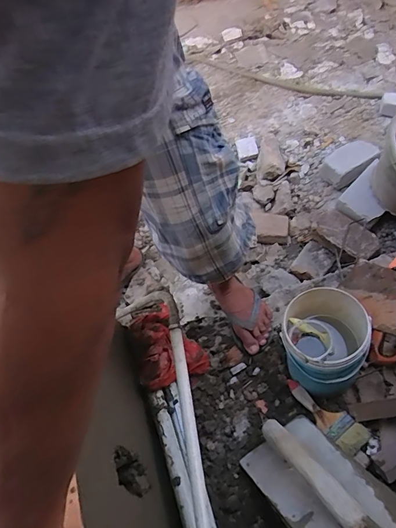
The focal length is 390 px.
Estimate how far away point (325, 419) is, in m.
0.83
